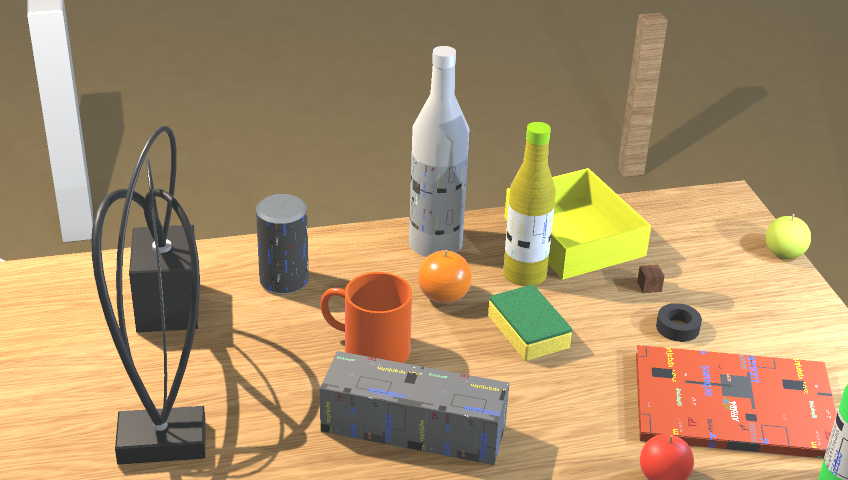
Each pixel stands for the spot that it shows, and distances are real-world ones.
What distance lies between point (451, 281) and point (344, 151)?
2173 millimetres

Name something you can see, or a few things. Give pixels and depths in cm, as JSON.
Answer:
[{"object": "mug", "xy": [374, 326], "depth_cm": 157.3}, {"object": "book", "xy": [735, 401], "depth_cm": 157.0}]

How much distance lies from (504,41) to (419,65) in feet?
1.141

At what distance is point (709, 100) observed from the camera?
4147 millimetres

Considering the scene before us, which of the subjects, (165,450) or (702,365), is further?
(702,365)

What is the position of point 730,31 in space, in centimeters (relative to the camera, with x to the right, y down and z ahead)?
(107.3, -73.0, 456.0)

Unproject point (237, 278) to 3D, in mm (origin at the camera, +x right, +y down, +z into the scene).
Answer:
(-252, 52, 1761)

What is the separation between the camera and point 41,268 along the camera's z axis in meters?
1.765

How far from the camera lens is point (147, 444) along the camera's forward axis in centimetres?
145.9

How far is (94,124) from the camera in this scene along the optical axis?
3904 millimetres

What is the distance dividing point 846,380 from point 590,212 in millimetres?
456

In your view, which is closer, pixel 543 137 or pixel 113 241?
pixel 543 137

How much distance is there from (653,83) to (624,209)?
181.2 cm

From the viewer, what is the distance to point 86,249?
3385 millimetres

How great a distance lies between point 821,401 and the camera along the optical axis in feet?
5.166

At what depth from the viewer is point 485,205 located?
3.613 m

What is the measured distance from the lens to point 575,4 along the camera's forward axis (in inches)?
185.08

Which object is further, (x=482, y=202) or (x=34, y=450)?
(x=482, y=202)
